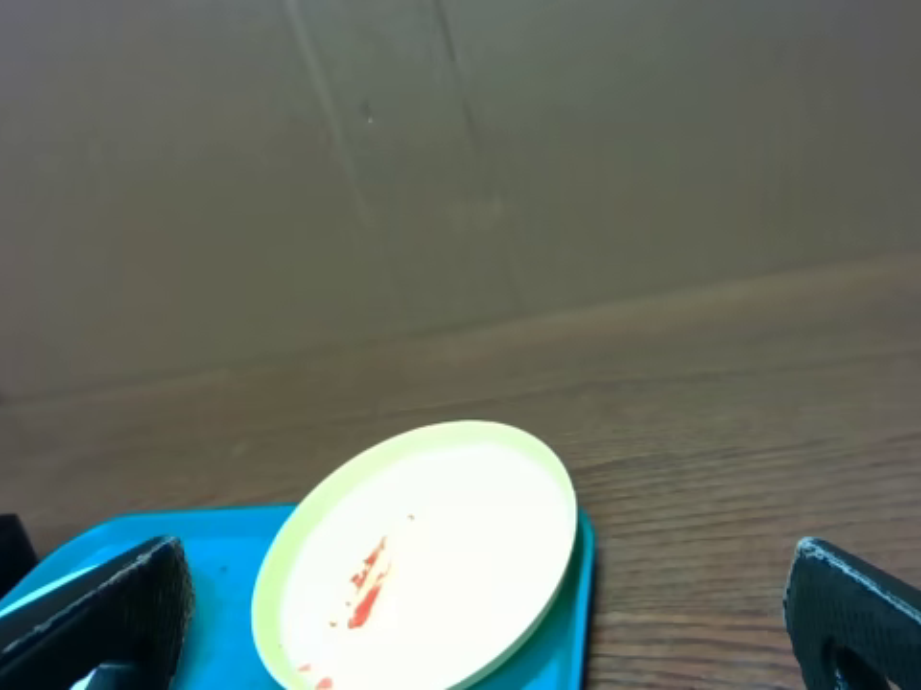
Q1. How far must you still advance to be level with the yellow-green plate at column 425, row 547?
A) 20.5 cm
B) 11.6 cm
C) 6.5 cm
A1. A

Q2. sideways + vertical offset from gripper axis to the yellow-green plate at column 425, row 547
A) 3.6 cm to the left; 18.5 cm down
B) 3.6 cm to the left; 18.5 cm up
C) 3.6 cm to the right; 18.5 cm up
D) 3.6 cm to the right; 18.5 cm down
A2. A

